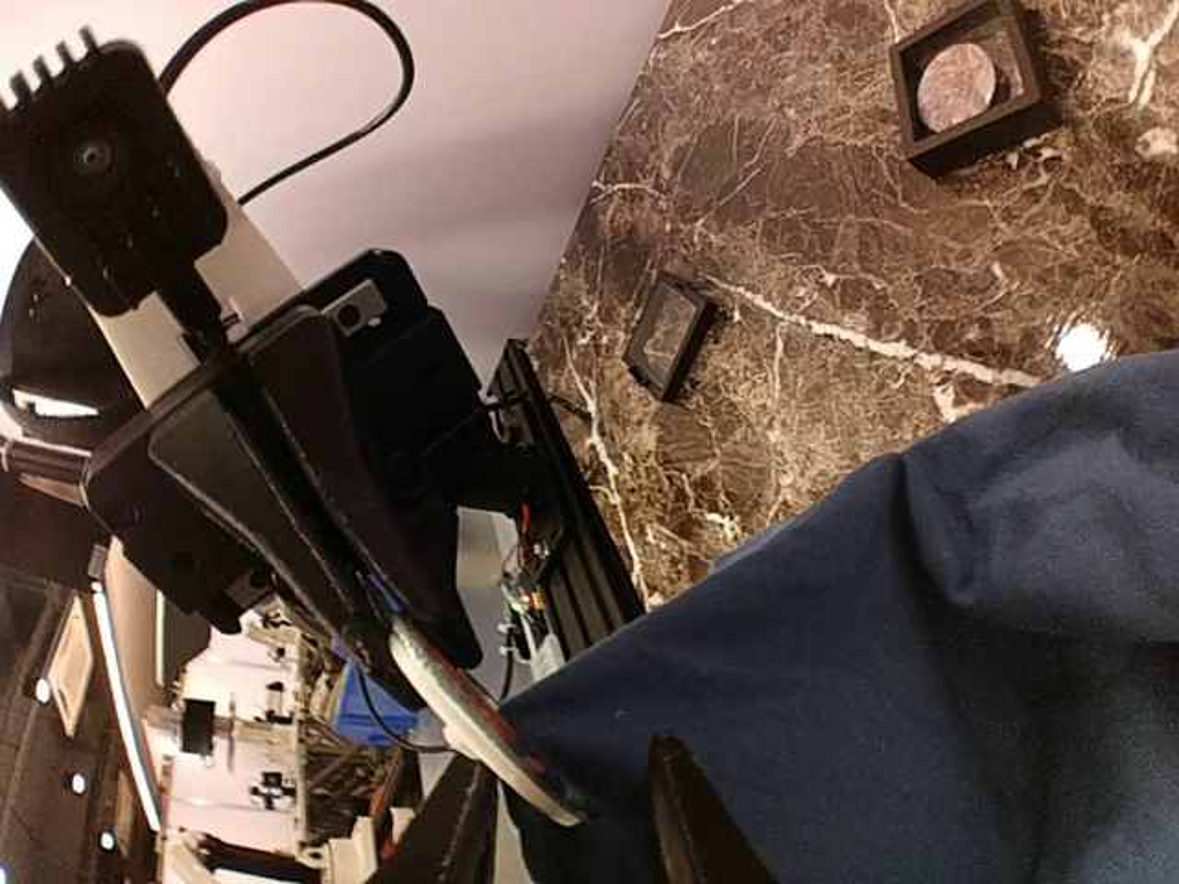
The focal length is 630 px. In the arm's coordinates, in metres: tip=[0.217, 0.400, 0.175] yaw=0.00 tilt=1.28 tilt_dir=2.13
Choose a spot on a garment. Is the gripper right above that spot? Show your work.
Garment: pixel (918, 686)
Where the gripper would land: (933, 727)
Offset right in the picture ≈ -0.002 m
Offset up in the picture ≈ 0.013 m
Picture right, in the arm's axes = (cos(yaw), sin(yaw)) = (cos(0.00), sin(0.00)) = (1.000, 0.000)
Picture up, in the arm's axes = (-sin(yaw), cos(yaw)) = (0.000, 1.000)
Move = offset right × picture right + offset up × picture up = -0.002 × (1.000, 0.000) + 0.013 × (0.000, 1.000) = (-0.002, 0.013) m
Goal = tip + move = (0.217, 0.400) + (-0.002, 0.013) = (0.215, 0.413) m
Length of the move = √((-0.002)² + 0.013²) = 0.013 m
Lined up (within 0.02 m)? 0.013 < 0.02, so yes
